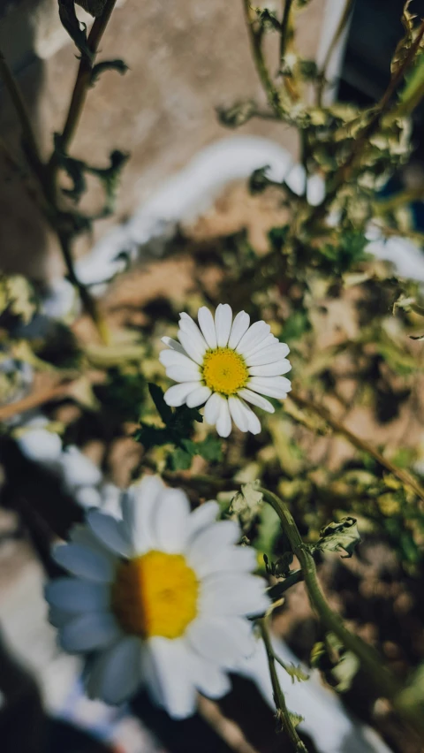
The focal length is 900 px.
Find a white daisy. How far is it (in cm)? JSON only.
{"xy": [157, 598], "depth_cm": 15.5}
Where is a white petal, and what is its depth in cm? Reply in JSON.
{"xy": [173, 676], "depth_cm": 14.5}
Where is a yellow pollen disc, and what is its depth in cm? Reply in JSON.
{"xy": [155, 595], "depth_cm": 15.5}
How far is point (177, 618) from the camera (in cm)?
15.4
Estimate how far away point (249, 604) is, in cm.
14.7
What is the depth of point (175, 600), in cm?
15.6
